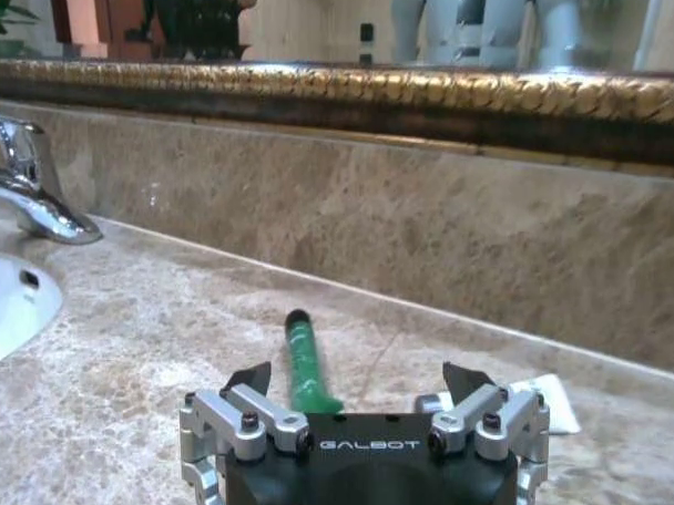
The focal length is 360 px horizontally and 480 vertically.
Of the spot at pixel (x=235, y=251) and the green tube, which has the smaller depth? It may not be in the frame, in which case answer none. green tube
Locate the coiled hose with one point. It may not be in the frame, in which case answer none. none
